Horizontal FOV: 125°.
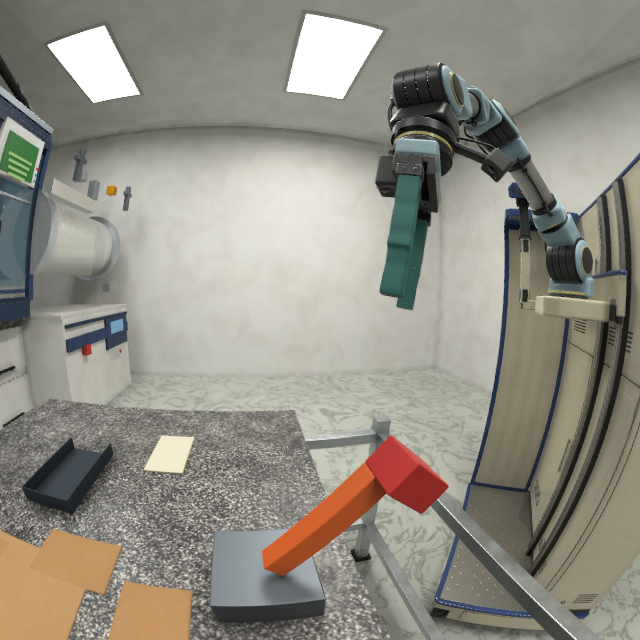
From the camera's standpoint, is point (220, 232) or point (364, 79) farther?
point (220, 232)

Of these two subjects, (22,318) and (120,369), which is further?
(120,369)

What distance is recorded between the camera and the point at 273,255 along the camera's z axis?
3390 millimetres

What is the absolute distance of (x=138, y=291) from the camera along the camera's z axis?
3.06 meters

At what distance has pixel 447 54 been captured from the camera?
158.4 centimetres

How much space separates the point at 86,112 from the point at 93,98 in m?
0.37

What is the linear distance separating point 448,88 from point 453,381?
147.63 inches

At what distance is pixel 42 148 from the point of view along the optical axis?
1.21 m

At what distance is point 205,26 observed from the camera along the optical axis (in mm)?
1328

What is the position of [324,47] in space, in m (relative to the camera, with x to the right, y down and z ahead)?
(0.038, -2.278, 1.700)

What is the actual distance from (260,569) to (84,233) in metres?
2.94

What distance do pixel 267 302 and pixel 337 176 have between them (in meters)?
1.84

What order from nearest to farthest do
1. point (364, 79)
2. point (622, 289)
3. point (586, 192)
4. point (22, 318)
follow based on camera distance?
1. point (622, 289)
2. point (22, 318)
3. point (586, 192)
4. point (364, 79)

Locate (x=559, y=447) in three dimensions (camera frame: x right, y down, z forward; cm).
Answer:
(92.8, 49.4, 79.1)

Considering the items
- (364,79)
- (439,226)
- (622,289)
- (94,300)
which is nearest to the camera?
(622,289)

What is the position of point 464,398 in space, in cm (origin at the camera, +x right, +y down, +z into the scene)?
(157.1, 85.3, 284.4)

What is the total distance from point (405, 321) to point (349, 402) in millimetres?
1590

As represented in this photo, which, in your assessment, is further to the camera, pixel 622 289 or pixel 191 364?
pixel 191 364

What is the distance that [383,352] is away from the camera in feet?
12.63

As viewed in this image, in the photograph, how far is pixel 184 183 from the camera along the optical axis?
3.04 meters

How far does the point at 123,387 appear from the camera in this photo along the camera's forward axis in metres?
2.62

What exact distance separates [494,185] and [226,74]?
3.12m

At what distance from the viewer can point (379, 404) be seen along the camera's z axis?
2.76 metres
